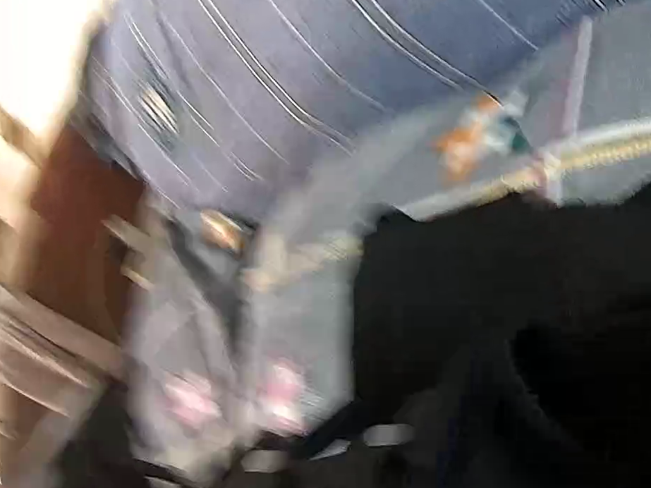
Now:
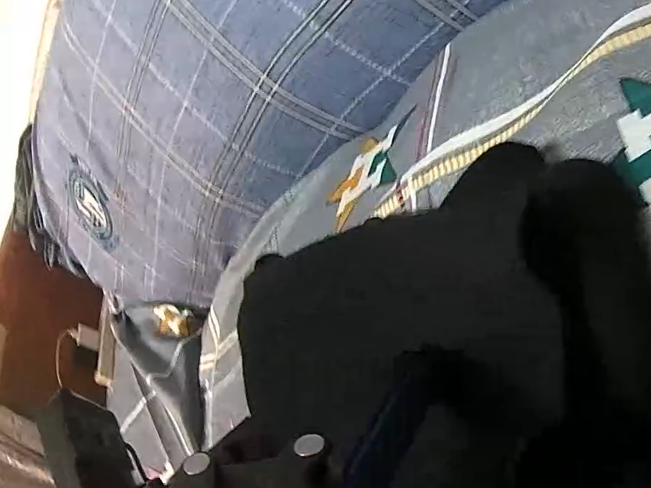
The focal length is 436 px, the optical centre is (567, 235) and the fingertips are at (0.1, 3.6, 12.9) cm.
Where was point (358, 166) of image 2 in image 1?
[470, 119]
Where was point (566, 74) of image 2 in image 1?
out of view
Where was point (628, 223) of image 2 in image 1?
out of view
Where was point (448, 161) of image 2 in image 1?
[600, 151]
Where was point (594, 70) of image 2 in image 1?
out of view
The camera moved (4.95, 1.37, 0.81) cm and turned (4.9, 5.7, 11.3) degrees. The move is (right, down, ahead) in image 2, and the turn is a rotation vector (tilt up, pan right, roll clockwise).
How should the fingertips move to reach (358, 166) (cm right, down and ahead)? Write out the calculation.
Same point in image 1: (470, 119)
Lens distortion: too large to triangulate
Depth ≈ 31.5 cm
Right of the camera ≈ -16.6 cm
Down from the camera ≈ -5.5 cm
From the fingertips = (right, down, depth) − fingertips = (-16.6, -5.5, 31.5) − (0.1, 3.6, 12.9) = (-16.7, -9.1, 18.6) cm
Between the fingers? no
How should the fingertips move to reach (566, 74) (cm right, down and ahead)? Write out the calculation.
Same point in image 1: out of view, so can't triangulate
Depth ≈ 19.8 cm
Right of the camera ≈ 0.0 cm
Down from the camera ≈ -7.7 cm
From the fingertips = (right, down, depth) − fingertips = (0.0, -7.7, 19.8) − (0.1, 3.6, 12.9) = (-0.1, -11.3, 6.9) cm
Between the fingers? no
